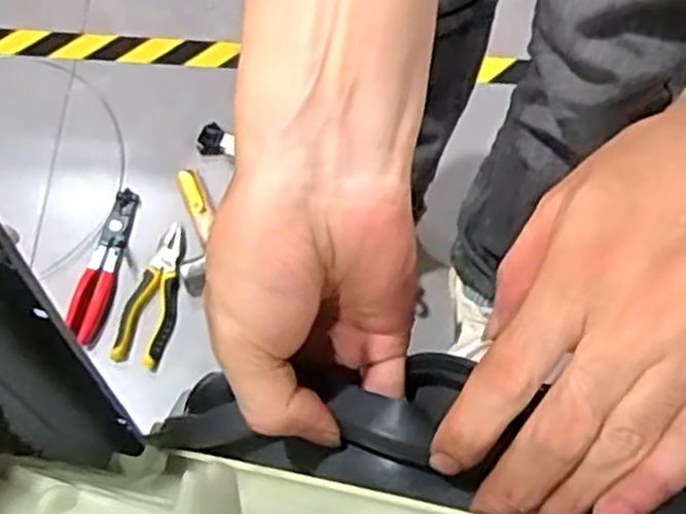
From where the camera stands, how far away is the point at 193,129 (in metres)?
1.081

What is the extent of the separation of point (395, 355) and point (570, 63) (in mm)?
435

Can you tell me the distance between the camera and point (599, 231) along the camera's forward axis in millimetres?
252

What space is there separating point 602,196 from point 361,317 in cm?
9.3

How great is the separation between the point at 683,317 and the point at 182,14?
42.62 inches

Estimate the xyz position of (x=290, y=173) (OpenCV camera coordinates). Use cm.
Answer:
(-1.7, -2.7, 24.9)

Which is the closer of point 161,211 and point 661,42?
point 661,42

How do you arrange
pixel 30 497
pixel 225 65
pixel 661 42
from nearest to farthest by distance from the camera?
pixel 30 497 < pixel 661 42 < pixel 225 65

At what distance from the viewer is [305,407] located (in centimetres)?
26.9

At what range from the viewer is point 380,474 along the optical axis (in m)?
0.277

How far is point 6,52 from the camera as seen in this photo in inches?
43.42

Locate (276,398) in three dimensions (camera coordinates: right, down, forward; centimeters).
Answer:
(-2.3, 4.8, 26.4)

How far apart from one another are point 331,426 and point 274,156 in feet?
0.318

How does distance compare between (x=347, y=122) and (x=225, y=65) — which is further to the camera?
(x=225, y=65)

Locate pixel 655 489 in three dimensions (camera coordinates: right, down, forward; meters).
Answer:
(0.092, 0.069, 0.235)

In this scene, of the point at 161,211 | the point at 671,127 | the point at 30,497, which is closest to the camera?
the point at 30,497

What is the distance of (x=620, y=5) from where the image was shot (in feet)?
1.850

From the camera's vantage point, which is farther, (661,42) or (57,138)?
(57,138)

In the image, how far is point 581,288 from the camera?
246 millimetres

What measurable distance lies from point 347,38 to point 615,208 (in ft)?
0.333

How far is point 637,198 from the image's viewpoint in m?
0.252

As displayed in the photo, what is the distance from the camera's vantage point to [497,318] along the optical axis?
0.996 feet

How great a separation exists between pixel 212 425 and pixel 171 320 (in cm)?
67.5
